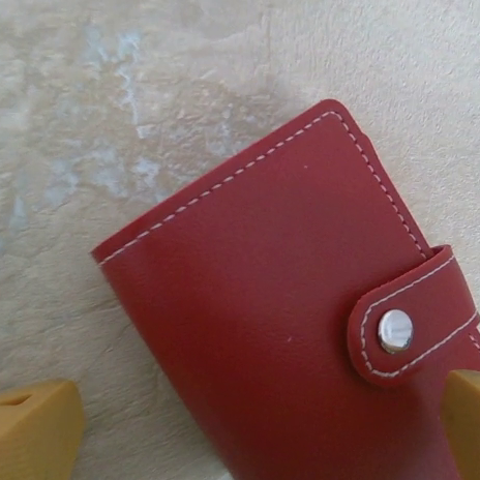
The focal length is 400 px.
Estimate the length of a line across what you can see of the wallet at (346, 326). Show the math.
True size: about 7.3 cm
Opposite edges: (199, 422), (454, 257)
Size in pixels = sqrt((454 - 199)^2 + (422 - 257)^2) = 304 px
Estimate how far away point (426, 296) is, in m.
0.10
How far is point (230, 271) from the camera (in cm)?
8.4
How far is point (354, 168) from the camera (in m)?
0.10
